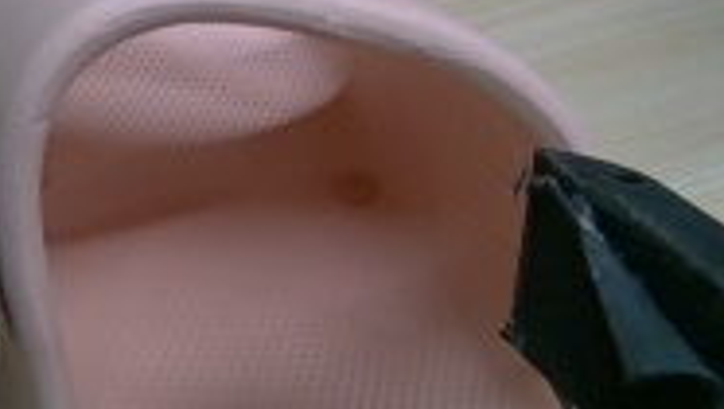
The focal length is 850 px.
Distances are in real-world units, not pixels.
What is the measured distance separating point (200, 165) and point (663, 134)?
143 mm

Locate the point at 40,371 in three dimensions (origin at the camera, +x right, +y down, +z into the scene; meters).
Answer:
(-0.035, 0.018, 0.088)

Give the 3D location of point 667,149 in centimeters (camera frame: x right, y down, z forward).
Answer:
(8.0, -1.5, 24.9)

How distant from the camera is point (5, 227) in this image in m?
0.088

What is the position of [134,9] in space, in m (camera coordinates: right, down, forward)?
(-0.025, -0.021, 0.090)

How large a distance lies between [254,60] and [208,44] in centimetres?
1.0

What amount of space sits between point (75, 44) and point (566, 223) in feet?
0.183

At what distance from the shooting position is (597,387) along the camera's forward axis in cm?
8.8

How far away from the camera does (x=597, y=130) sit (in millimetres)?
245

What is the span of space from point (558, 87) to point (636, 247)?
16.9 cm

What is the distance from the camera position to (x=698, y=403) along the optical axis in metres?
0.078

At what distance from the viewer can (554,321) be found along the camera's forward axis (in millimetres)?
98

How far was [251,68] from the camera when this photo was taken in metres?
0.170

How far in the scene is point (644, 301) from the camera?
0.087 metres

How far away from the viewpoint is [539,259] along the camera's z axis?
0.332ft

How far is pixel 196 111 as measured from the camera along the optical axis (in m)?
0.168
